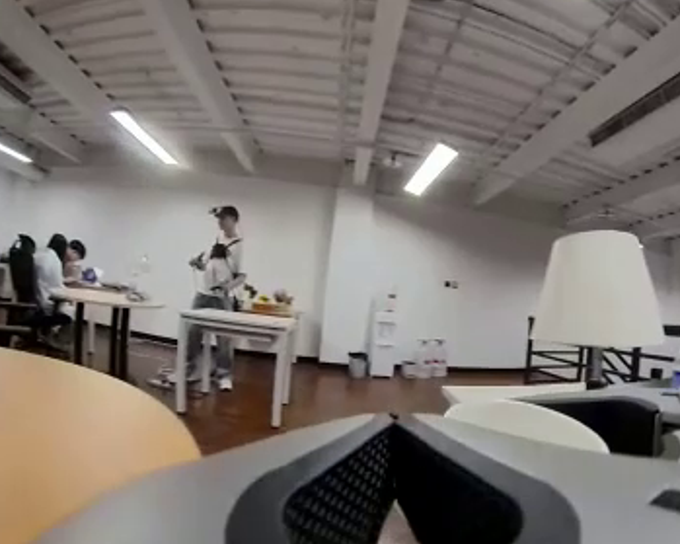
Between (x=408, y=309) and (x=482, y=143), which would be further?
(x=408, y=309)

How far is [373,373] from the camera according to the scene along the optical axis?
353.5 cm

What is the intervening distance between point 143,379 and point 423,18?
144.52 inches

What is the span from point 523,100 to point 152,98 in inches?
152.85

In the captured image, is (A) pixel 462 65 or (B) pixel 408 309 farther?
(B) pixel 408 309

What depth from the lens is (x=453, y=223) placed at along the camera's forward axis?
402.5 cm

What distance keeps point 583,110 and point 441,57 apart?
1.327 metres

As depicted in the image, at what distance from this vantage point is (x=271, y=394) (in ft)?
8.485

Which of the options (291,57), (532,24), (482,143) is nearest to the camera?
(532,24)

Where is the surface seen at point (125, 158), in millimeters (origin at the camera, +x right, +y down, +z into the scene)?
(-3306, -1682, 3915)

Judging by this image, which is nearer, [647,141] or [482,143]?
[647,141]

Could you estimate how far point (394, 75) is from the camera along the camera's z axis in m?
2.216

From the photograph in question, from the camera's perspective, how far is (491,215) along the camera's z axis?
4.053 meters

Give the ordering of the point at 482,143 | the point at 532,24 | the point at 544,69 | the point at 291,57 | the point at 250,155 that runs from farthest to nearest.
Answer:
the point at 250,155 > the point at 482,143 > the point at 291,57 > the point at 544,69 > the point at 532,24

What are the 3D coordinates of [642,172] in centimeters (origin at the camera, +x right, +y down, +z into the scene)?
(381.2, -130.5, 246.4)

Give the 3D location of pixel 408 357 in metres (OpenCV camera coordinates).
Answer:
(0.914, 1.180, 3.833)

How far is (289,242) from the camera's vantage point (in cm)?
401.1

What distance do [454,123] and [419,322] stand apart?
2.561 meters

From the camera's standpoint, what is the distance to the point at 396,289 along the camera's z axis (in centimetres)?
375.4

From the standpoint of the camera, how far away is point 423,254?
3977mm

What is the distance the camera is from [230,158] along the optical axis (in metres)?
4.027

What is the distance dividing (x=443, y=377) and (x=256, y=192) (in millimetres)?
3606

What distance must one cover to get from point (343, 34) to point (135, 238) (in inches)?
148.62
